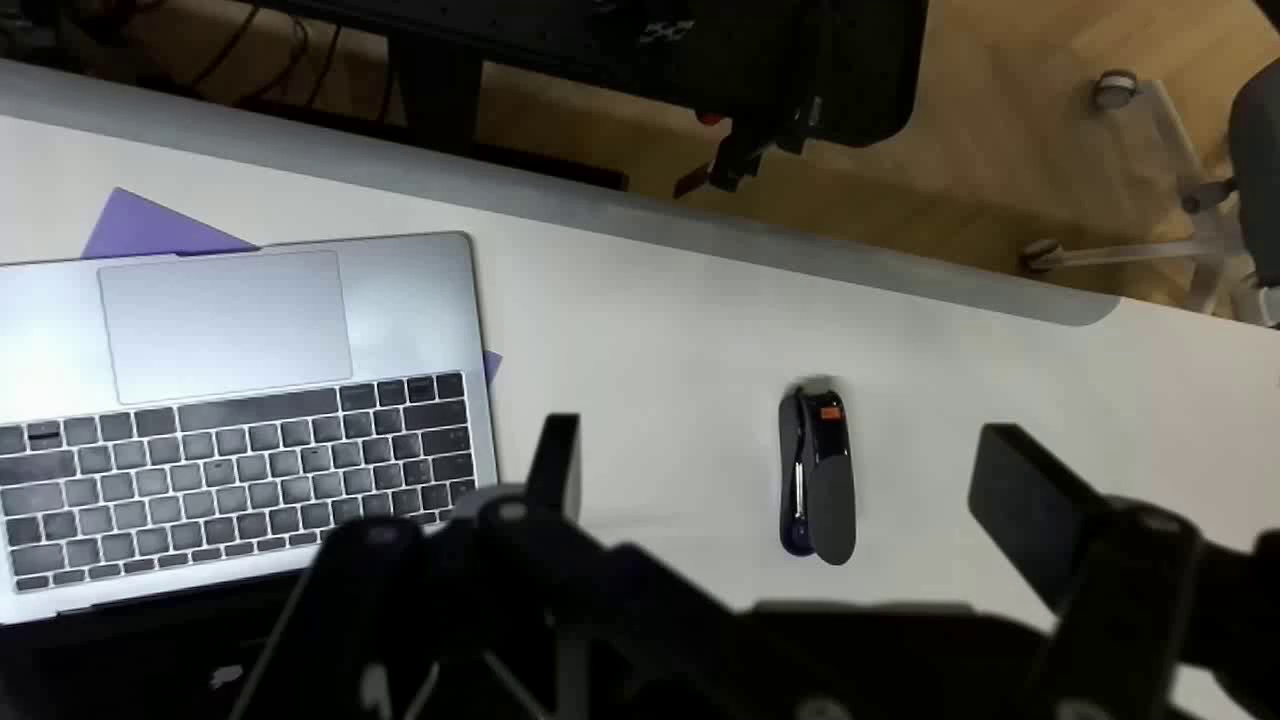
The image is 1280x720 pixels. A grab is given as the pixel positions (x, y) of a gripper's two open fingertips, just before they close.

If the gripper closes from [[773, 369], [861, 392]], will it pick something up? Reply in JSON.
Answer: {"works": false, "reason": "slips"}

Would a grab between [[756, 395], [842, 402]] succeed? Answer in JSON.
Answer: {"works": false, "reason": "off_balance"}

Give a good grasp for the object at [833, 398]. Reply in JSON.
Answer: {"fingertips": [[769, 494], [857, 482]]}

